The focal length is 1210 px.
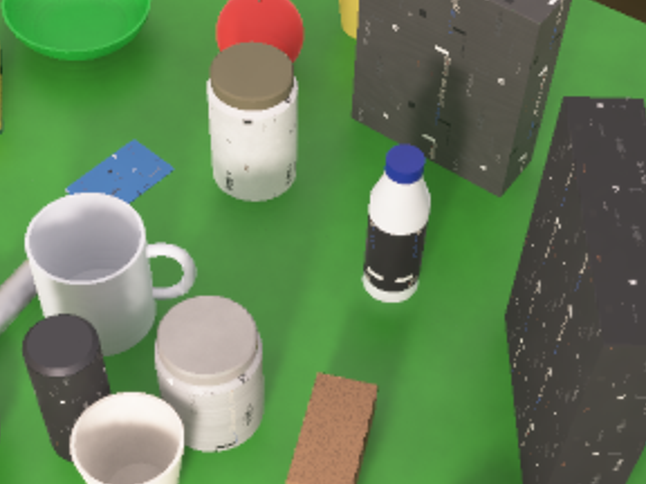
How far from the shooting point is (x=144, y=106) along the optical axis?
3.852 ft

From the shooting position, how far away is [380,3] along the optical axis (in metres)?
1.048

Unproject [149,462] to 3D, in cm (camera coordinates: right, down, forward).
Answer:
(-13.5, 17.1, 92.8)

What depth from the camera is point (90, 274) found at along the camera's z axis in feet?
3.419

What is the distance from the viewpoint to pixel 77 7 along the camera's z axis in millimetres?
1251

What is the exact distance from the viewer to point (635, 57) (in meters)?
1.241

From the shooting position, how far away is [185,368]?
2.821ft

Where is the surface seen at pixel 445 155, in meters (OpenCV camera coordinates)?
(0.114, -0.080, 1.124)

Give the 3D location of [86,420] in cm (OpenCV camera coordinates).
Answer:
(-17.0, 12.8, 86.5)

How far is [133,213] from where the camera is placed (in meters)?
0.962

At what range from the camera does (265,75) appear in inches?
40.17

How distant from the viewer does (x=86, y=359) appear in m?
0.836
